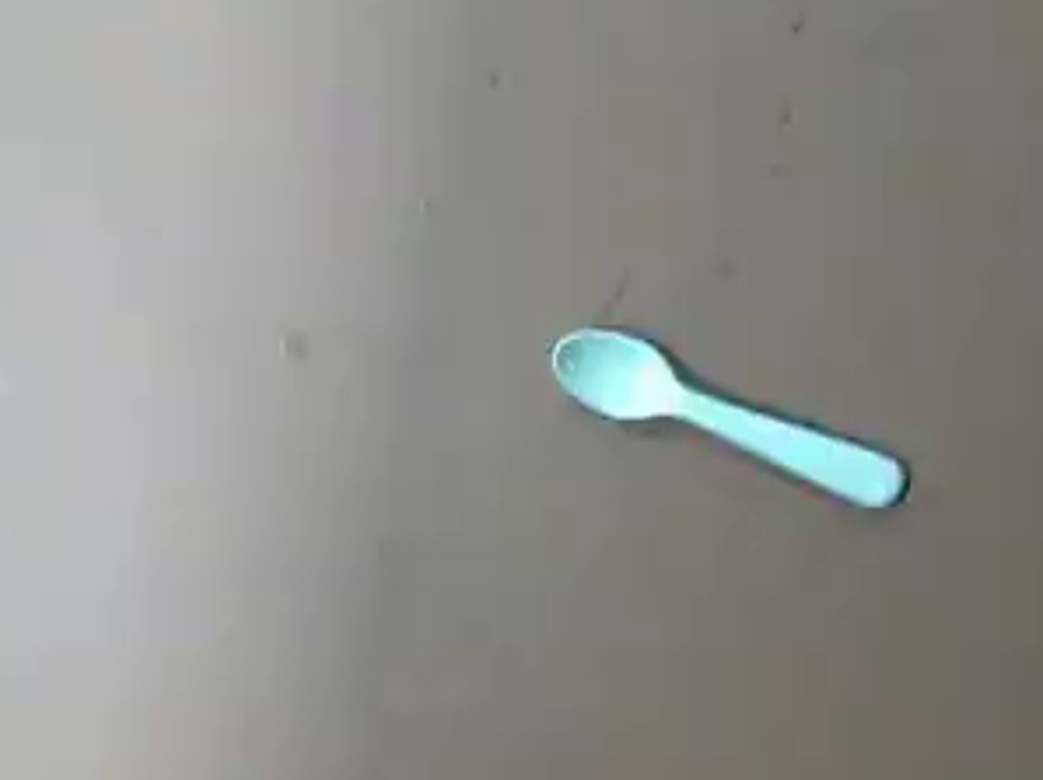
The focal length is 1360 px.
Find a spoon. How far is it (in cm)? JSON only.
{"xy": [610, 372], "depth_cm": 57.3}
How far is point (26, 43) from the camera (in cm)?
55.1
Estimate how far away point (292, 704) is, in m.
0.618
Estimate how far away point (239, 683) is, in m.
0.617
